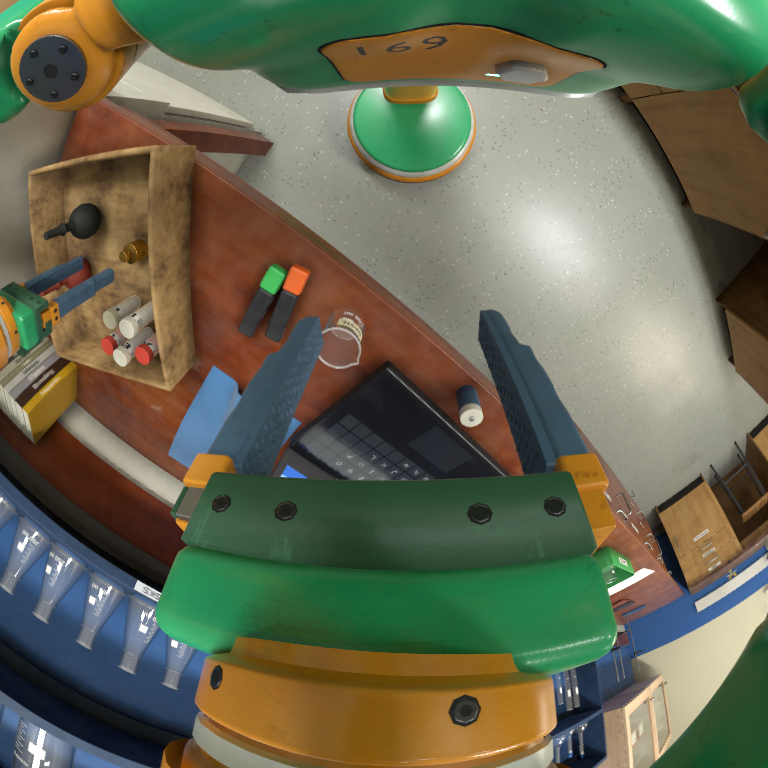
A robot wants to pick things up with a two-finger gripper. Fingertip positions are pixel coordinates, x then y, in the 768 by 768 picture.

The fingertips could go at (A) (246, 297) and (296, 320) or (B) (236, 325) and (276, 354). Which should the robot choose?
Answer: A

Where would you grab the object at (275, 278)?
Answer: [[251, 288], [300, 315]]

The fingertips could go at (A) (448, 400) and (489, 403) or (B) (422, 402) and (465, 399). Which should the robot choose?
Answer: A

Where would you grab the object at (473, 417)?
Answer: [[450, 409], [486, 401]]

